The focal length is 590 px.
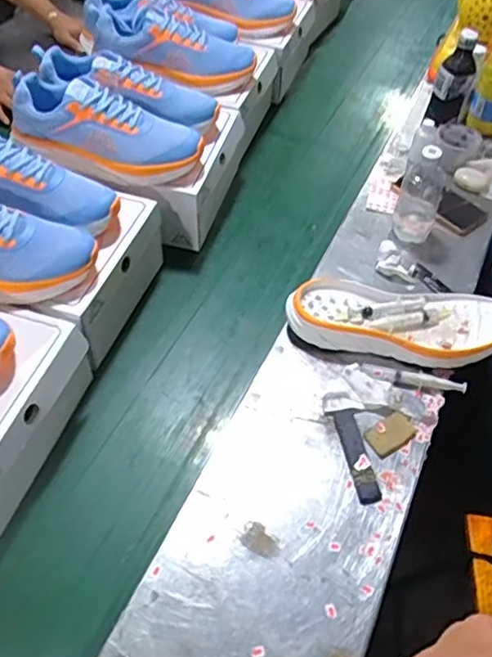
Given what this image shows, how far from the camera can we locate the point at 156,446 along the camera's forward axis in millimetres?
766

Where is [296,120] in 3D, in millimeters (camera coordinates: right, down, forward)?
(115, -473, 1333)

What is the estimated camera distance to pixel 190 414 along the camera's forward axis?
0.79 meters

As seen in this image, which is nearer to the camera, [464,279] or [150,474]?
[150,474]

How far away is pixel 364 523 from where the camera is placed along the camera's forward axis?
681mm

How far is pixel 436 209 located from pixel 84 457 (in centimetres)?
67.9

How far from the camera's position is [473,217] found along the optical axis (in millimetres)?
1026

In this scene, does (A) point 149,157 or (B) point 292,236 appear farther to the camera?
(B) point 292,236

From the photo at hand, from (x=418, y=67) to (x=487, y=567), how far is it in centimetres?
137.1

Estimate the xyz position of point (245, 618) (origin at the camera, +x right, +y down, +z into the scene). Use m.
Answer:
(0.000, 0.302, 0.616)

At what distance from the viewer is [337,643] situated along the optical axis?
60.1 cm

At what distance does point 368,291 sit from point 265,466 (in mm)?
303

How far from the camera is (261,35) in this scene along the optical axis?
1266 millimetres

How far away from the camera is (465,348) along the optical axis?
799 mm

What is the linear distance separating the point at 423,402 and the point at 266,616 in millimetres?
337

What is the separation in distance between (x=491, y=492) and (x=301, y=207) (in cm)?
74.6

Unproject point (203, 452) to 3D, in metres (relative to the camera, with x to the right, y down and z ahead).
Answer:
(-0.054, 0.159, 0.757)

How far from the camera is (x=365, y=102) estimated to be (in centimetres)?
147.2

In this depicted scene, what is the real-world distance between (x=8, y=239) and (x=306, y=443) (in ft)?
1.45

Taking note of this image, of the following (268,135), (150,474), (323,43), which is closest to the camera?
(150,474)

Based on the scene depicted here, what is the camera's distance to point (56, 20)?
1414 mm

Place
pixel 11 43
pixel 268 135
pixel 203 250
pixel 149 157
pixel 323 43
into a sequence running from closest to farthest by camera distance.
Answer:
pixel 149 157 < pixel 203 250 < pixel 268 135 < pixel 11 43 < pixel 323 43
